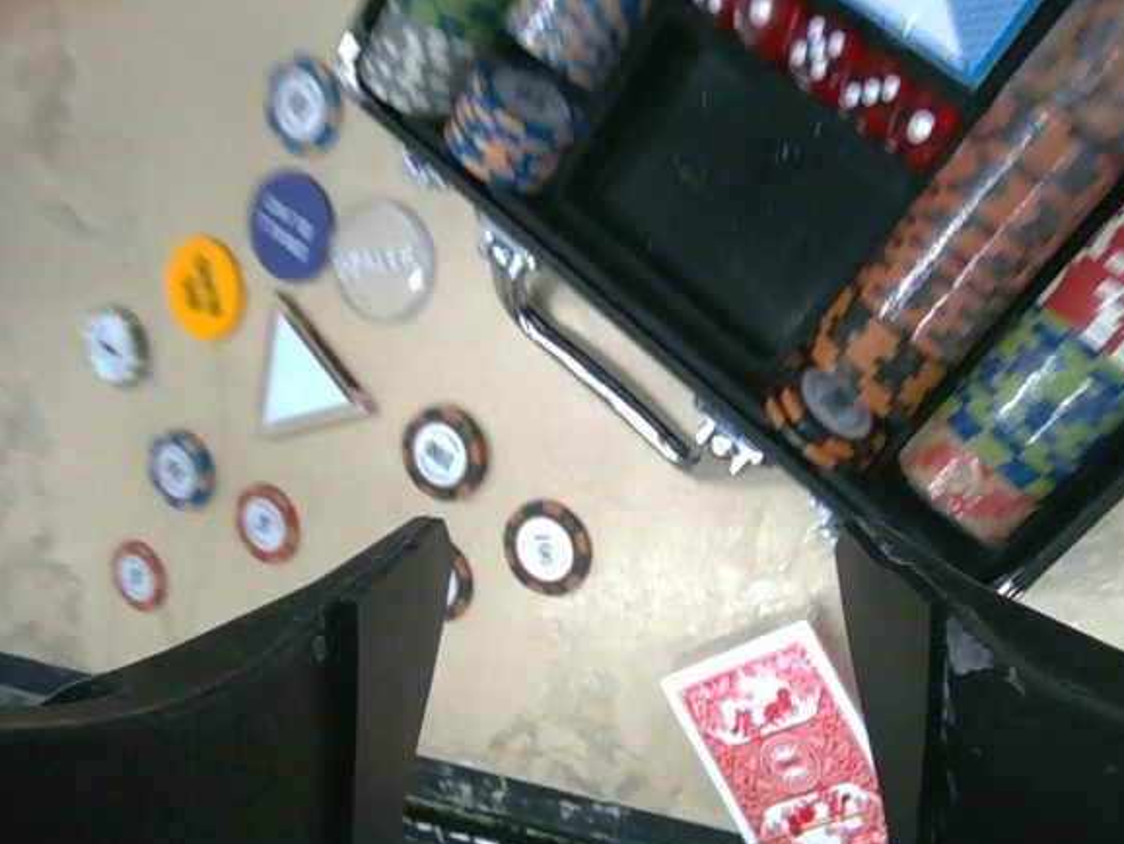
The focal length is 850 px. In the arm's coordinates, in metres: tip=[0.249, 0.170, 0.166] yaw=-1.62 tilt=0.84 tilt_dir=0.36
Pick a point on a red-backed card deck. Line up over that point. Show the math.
Red-backed card deck: at (759, 701)
Where the gripper would land: (800, 448)
Error right in the picture ≈ -0.021 m
Error up in the picture ≈ -0.097 m
Picture right, in the arm's axes = (cos(yaw), sin(yaw)) = (cos(-1.62), sin(-1.62)) = (-0.049, -0.999)
Picture up, in the arm's axes = (-sin(yaw), cos(yaw)) = (0.999, -0.049)
Move = error right × picture right + error up × picture up = -0.021 × (-0.049, -0.999) + (-0.097) × (0.999, -0.049) = (-0.096, 0.026) m
New position = tip + move = (0.249, 0.170) + (-0.096, 0.026) = (0.153, 0.196) m
Length of the move = √((-0.096)² + 0.026²) = 0.099 m
Lined up before moving (within 0.02 m)? 0.099 ≥ 0.02, so no
